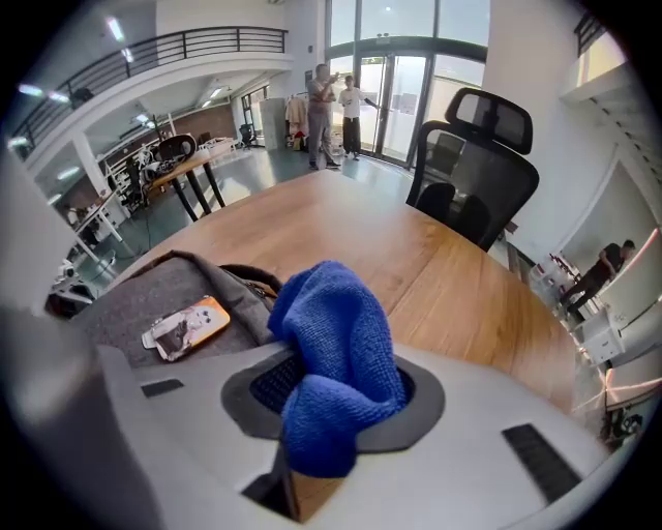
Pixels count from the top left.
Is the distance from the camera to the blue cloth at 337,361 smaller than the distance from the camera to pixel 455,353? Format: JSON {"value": true}
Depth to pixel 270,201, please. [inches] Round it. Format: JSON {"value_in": 16}
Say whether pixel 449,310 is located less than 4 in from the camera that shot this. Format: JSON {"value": false}
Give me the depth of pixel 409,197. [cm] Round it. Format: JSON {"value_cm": 68}
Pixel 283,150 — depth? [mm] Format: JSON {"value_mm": 3961}
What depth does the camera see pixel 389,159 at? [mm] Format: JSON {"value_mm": 3117}
